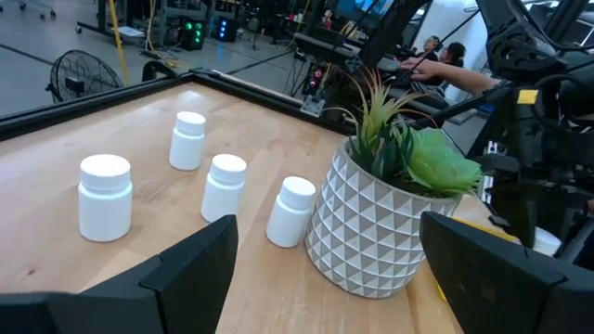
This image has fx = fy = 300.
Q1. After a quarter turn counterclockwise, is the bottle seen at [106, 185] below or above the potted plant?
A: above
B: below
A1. B: below

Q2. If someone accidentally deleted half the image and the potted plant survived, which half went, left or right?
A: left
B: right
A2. A: left

